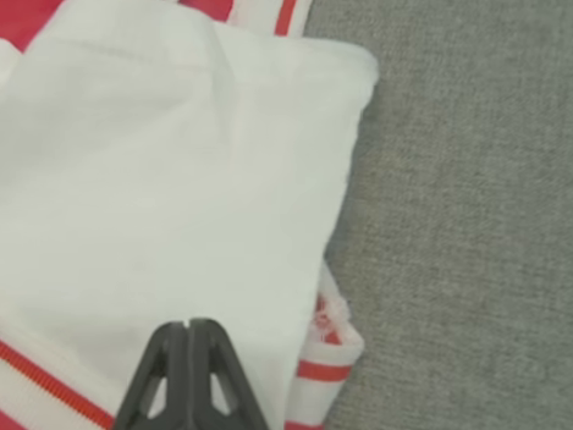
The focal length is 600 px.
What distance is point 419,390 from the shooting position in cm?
13.7

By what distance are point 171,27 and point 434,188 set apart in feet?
0.247

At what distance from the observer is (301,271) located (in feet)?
0.425

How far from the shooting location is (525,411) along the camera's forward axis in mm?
135

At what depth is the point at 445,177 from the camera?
159 mm

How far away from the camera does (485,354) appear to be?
140 mm

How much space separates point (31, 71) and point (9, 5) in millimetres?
66

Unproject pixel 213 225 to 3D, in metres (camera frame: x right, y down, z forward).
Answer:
(-0.016, 0.002, 0.136)

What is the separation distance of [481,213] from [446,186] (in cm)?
1.0

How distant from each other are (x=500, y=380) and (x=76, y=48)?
0.402ft

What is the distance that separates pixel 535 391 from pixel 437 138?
0.212 feet

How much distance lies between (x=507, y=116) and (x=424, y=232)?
3.8 centimetres

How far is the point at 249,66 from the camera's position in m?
0.154

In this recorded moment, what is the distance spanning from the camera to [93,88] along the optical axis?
0.470 feet

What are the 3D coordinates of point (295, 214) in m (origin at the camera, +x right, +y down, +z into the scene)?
(0.002, 0.000, 0.137)

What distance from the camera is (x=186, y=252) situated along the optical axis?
0.132 meters

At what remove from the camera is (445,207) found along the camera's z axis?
156mm

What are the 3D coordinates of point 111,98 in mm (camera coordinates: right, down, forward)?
(-42, -28, 144)
